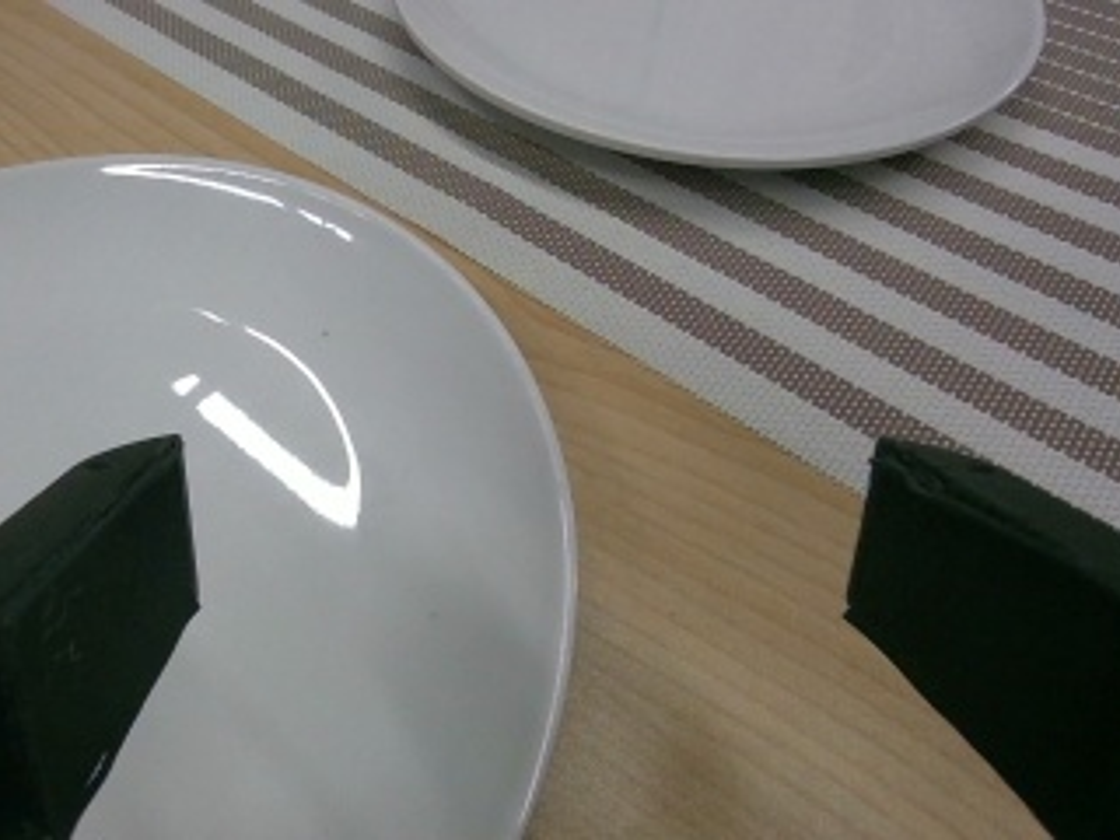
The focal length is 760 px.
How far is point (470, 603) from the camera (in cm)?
13.4
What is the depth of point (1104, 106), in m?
0.229
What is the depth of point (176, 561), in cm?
8.4
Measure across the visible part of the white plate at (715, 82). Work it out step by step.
Physical size: about 14.9 cm
Edge pixels: (467, 84), (1016, 84)
Size in the image = 1016 - 467 = 549 px
